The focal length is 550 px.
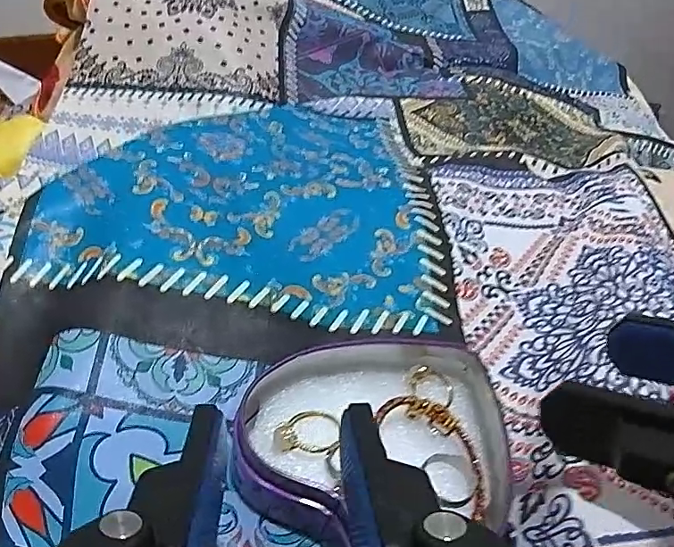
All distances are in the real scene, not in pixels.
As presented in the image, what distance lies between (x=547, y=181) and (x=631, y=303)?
0.158 m

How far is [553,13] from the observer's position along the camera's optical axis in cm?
152.1

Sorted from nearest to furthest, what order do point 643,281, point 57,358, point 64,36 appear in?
point 57,358 < point 643,281 < point 64,36

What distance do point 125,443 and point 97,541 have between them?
0.419ft

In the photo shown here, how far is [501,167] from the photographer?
37.4cm

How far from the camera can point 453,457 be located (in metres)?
0.189

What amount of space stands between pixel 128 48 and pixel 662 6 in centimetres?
184.8

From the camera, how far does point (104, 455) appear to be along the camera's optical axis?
182 mm

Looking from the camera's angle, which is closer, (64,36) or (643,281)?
(643,281)

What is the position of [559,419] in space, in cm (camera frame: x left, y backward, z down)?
(-5.1, -11.6, 3.3)

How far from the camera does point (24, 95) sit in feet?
2.498

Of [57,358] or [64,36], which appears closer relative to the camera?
[57,358]

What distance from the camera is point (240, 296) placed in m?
0.246

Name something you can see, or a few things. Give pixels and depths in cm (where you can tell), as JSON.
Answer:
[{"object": "purple tin", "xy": [275, 495], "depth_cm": 17.0}, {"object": "gold ring", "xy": [311, 428]}, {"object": "patchwork bedspread", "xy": [239, 210], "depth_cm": 29.4}, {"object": "thin chain", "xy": [476, 468]}]

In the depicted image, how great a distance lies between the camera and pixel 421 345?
0.704 feet

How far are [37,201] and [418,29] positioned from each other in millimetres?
626

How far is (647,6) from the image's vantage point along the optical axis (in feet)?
4.971

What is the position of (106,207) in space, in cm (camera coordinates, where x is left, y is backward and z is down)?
(11.5, -25.8, -3.4)
